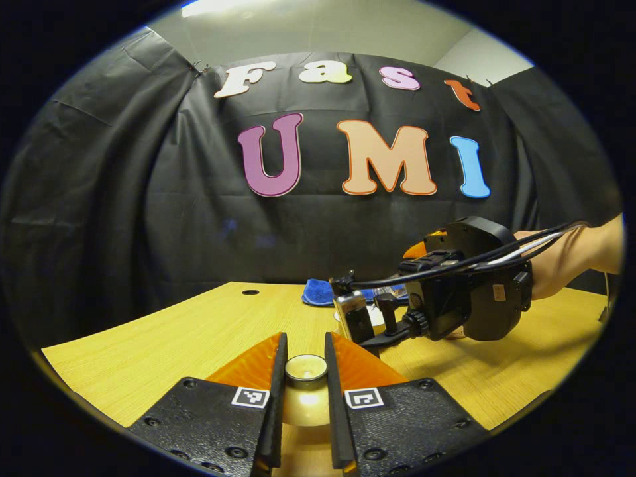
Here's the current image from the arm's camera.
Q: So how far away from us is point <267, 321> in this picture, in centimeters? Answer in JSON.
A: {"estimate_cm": 37.5}
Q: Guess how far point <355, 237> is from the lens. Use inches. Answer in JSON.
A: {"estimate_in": 26.6}
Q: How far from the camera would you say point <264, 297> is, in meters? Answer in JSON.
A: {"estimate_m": 0.546}
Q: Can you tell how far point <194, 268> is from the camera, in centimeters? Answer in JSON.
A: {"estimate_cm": 65.3}
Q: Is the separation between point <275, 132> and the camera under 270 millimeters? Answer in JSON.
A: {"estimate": false}
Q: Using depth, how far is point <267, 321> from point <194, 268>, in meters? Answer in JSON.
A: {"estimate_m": 0.445}
